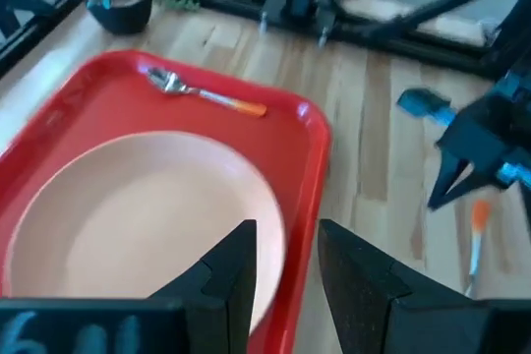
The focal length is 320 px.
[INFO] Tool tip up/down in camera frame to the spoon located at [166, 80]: Up
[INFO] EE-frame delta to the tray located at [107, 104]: Left by 221 millimetres, up by 5 millimetres, forward by 344 millimetres
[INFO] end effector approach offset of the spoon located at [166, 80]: 376 millimetres
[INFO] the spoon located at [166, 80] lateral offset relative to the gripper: Left by 147 millimetres
